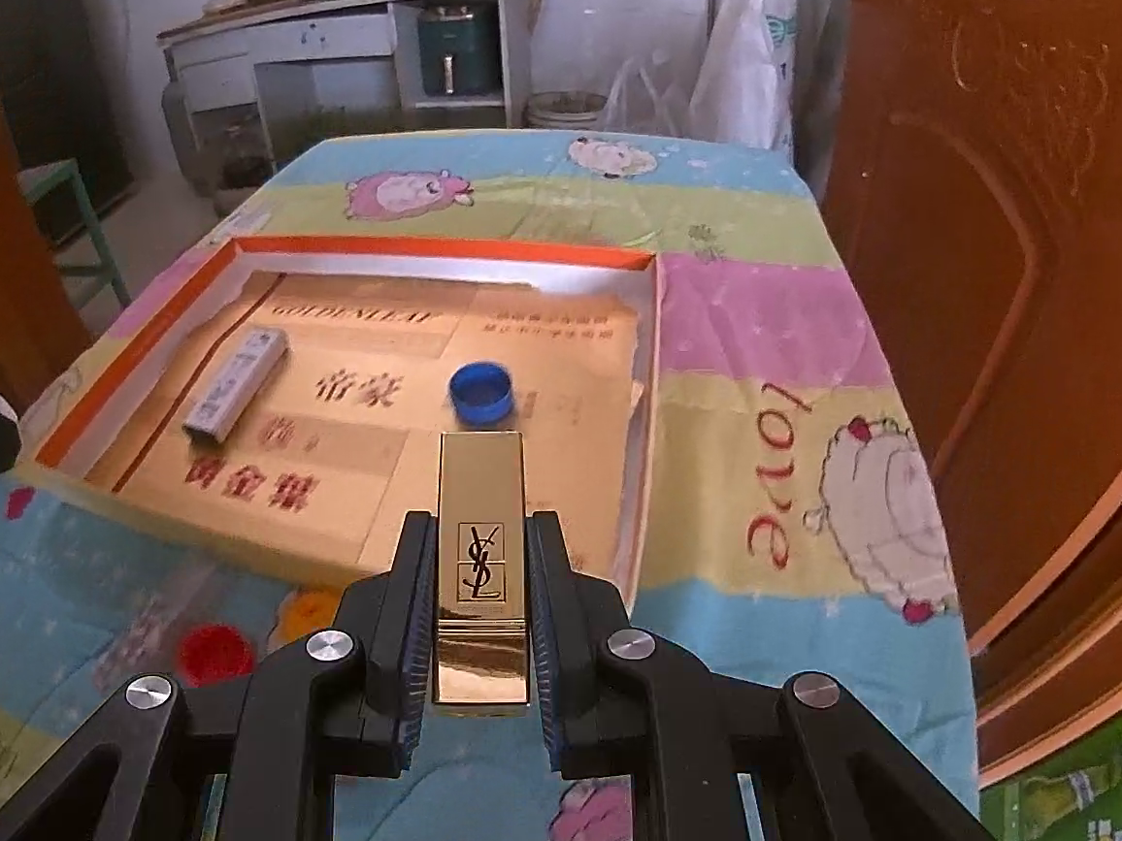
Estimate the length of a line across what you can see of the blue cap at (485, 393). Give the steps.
Physical size ≈ 2.9 cm
Endpoints: (451, 398), (511, 390)
Size in the image = √((511 - 451)² + (398 - 390)²) = 61 px
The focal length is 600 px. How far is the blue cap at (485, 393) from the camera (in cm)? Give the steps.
Depth = focal length × physical size / size in the image = 600 × 2.9 / 61 = 28.5 cm
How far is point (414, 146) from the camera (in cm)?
61.1
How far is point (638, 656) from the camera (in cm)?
7.1
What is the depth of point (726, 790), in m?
0.046
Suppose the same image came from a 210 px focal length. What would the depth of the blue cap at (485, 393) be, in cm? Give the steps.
Depth = focal length × physical size / size in the image = 210 × 2.9 / 61 = 10.0 cm
